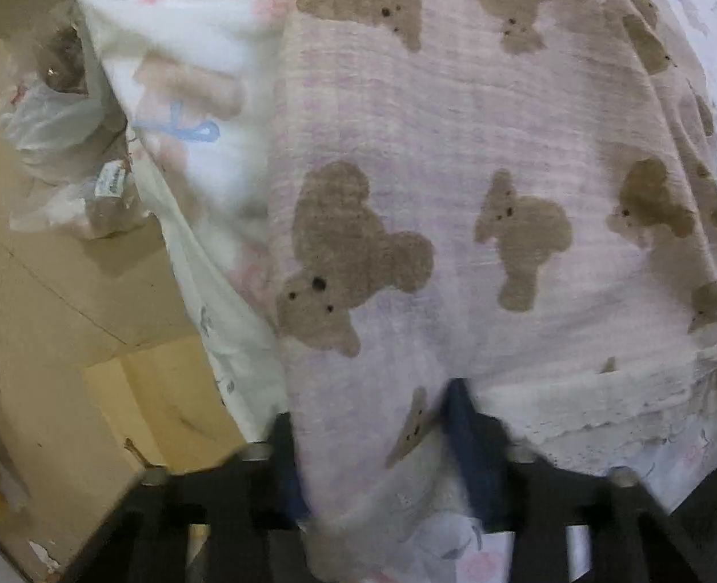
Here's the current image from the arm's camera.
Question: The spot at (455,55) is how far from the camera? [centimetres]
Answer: 9.7

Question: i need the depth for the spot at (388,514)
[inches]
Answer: 3.7

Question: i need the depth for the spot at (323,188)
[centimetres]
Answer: 8.2

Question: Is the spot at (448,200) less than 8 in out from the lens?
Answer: yes

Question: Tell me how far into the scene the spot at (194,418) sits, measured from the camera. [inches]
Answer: 21.7

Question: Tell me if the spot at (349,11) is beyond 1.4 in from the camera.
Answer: yes

